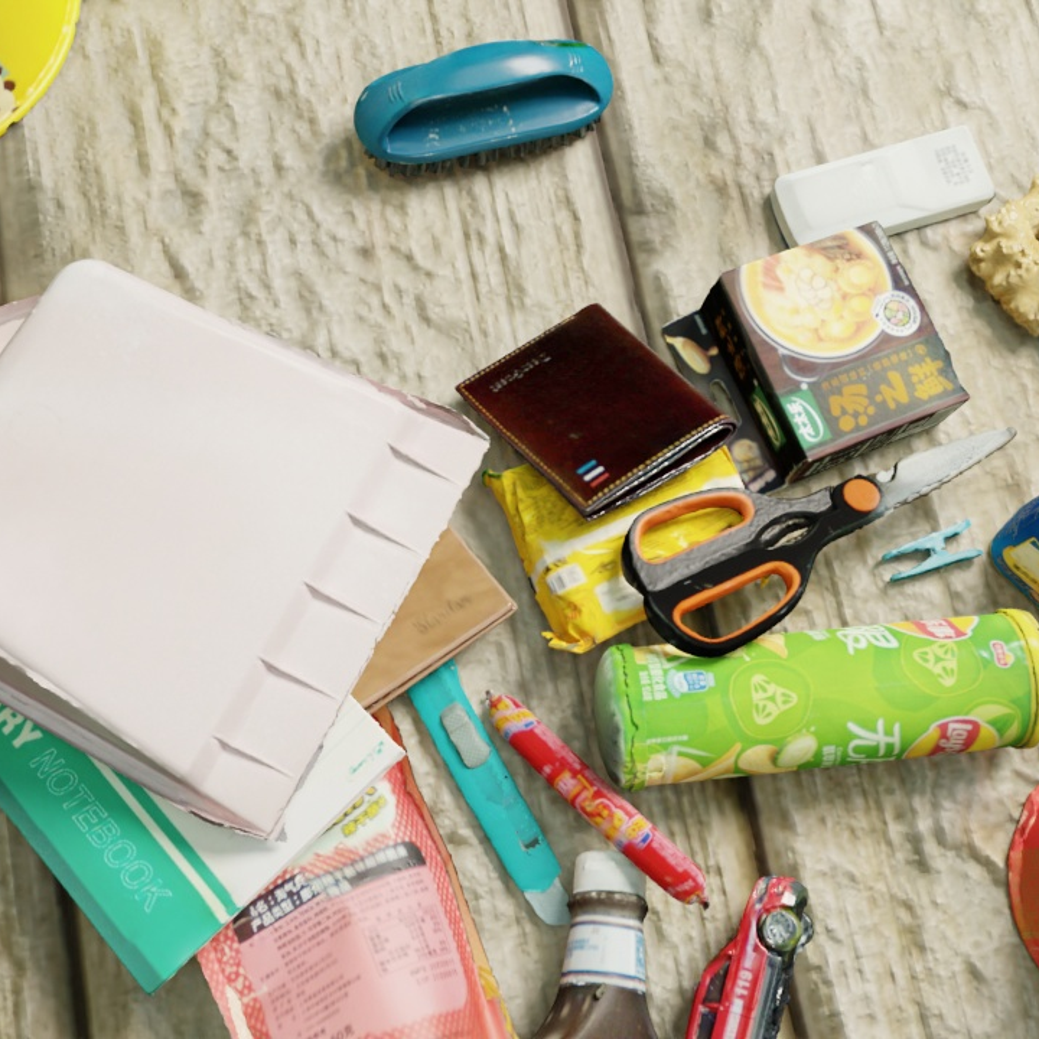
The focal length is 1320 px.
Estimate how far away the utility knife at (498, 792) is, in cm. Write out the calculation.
Opposite edges: (429, 674), (560, 926)
Real span across the view ≈ 14.1 cm
Span in the image = sqrt((560 - 429)^2 + (926 - 674)^2) = 284 px
Distance from the camera = focal length * real span / span in the image = 1320 * 14.1 / 284 = 65.5 cm
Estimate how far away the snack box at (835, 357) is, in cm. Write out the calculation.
Opposite edges: (683, 376), (903, 267)
Real span across the view ≈ 13.2 cm
Span in the image = sqrt((903 - 683)^2 + (376 - 267)^2) = 246 px
Distance from the camera = focal length * real span / span in the image = 1320 * 13.2 / 246 = 70.8 cm
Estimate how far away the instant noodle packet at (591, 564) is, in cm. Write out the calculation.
Opposite edges: (483, 481), (743, 481)
Real span across the view ≈ 13.3 cm
Span in the image = 743 - 483 = 260 px
Distance from the camera = focal length * real span / span in the image = 1320 * 13.3 / 260 = 67.5 cm
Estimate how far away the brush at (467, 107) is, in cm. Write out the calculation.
Opposite edges: (354, 128), (611, 73)
Real span across the view ≈ 14.2 cm
Span in the image = sqrt((611 - 354)^2 + (128 - 73)^2) = 263 px
Distance from the camera = focal length * real span / span in the image = 1320 * 14.2 / 263 = 71.3 cm
